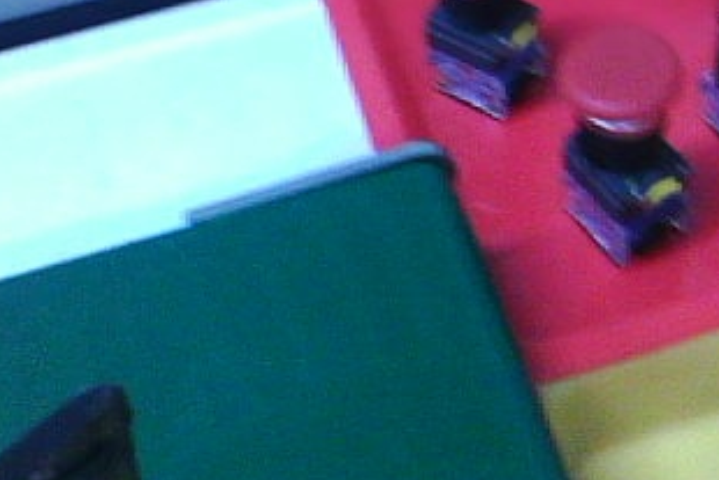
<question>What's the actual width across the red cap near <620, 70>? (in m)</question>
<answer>0.035 meters</answer>
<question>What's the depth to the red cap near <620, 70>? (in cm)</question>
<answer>34.6 centimeters</answer>
